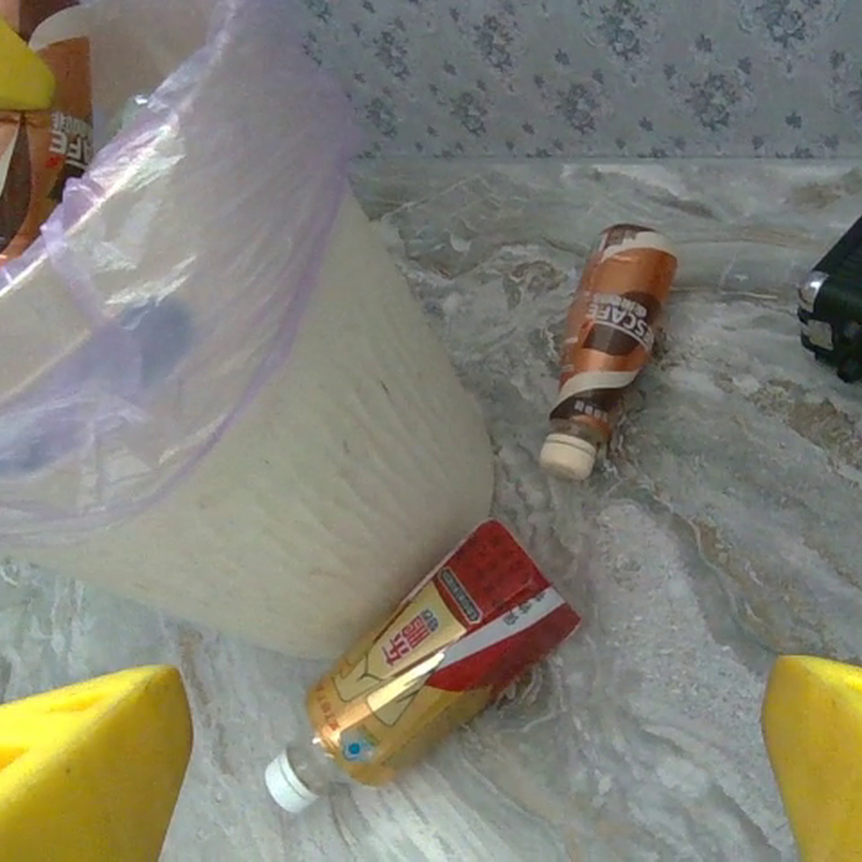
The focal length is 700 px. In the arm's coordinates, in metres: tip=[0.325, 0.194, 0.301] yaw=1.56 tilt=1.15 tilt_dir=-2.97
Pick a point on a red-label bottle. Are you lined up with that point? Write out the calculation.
Red-label bottle: at (431, 665)
Going straight down, the gripper lands: below the image
Error right in the image ~ -0.113 m
Error up in the image ~ 0.093 m
Image right, in the arm's axes = (cos(yaw), sin(yaw)) = (cos(1.56), sin(1.56)) = (0.011, 1.000)
Image up, in the arm's axes = (-sin(yaw), cos(yaw)) = (-1.000, 0.011)
Move = error right * image right + error up * image up = -0.113 * (0.011, 1.000) + 0.093 * (-1.000, 0.011) = (-0.094, -0.112) m
Target = tip + move = (0.325, 0.194) + (-0.094, -0.112) = (0.231, 0.082) m
Distance to move = sqrt((-0.094)**2 + (-0.112)**2) = 0.146 m
Lined up (within 0.02 m)? 0.146 >= 0.02, so no
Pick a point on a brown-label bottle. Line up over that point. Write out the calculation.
Brown-label bottle: at (611, 333)
Going straight down, the gripper lands: below the image
Error right in the image ~ 0.002 m
Error up in the image ~ 0.278 m
Image right, in the arm's axes = (cos(yaw), sin(yaw)) = (cos(1.56), sin(1.56)) = (0.011, 1.000)
Image up, in the arm's axes = (-sin(yaw), cos(yaw)) = (-1.000, 0.011)
Move = error right * image right + error up * image up = 0.002 * (0.011, 1.000) + 0.278 * (-1.000, 0.011) = (-0.278, 0.005) m
Target = tip + move = (0.325, 0.194) + (-0.278, 0.005) = (0.047, 0.199) m
Distance to move = sqrt((-0.278)**2 + 0.005**2) = 0.278 m
Lined up before moving (within 0.02 m)? 0.278 >= 0.02, so no
